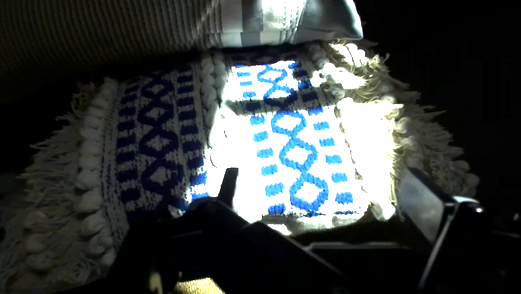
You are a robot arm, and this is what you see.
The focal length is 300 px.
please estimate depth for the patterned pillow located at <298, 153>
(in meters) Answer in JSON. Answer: {"result_m": 0.297}
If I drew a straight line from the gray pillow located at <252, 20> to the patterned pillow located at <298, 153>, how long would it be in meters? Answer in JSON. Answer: {"result_m": 0.162}
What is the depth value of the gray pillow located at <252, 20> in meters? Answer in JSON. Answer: {"result_m": 0.338}
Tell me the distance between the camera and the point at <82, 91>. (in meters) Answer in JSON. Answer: {"result_m": 0.364}
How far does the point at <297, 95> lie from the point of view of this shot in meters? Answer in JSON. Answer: {"result_m": 0.338}
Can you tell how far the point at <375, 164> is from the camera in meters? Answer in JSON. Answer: {"result_m": 0.293}
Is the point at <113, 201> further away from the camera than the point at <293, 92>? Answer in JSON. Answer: {"result": false}
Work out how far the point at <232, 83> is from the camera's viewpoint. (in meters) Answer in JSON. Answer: {"result_m": 0.356}
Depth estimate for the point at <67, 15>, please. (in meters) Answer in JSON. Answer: {"result_m": 0.314}
